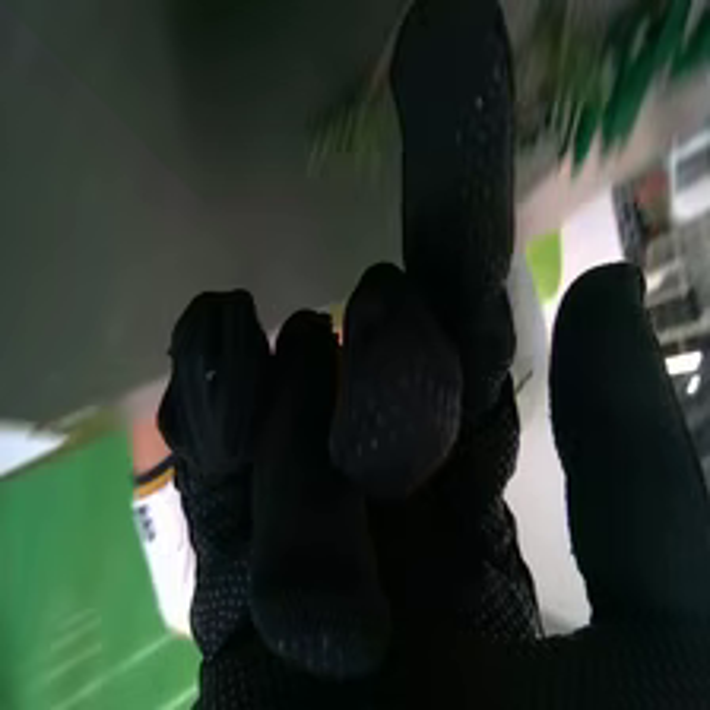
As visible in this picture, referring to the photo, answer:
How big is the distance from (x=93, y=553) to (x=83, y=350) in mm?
861

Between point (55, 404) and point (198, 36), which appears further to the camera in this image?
point (55, 404)

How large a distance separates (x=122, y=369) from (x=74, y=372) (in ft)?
0.092

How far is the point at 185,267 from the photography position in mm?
175

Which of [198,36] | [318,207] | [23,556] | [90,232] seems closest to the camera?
[198,36]

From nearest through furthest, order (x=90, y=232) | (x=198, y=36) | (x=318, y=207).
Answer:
(x=198, y=36), (x=90, y=232), (x=318, y=207)

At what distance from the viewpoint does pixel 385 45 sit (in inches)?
4.72

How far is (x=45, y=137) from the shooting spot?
98mm

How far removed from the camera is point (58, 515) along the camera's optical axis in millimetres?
843

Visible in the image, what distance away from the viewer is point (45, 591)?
82.6cm

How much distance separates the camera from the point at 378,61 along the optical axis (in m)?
0.124

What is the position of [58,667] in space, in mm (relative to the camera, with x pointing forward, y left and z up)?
(824, 695, -411)

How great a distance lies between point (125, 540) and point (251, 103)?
98.9 centimetres

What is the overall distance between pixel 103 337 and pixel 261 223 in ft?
0.340

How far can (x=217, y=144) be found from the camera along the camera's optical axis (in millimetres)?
124

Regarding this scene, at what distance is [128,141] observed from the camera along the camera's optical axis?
0.357ft

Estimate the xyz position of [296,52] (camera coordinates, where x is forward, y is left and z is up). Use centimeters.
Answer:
(10.8, 1.9, 5.1)

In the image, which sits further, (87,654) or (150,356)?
(87,654)

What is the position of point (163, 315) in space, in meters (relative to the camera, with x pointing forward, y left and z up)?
(0.204, 0.112, 0.012)

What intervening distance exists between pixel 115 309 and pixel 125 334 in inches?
1.16

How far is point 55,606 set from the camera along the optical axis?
829 mm

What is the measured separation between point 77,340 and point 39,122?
0.392 ft

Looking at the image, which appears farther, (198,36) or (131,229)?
(131,229)
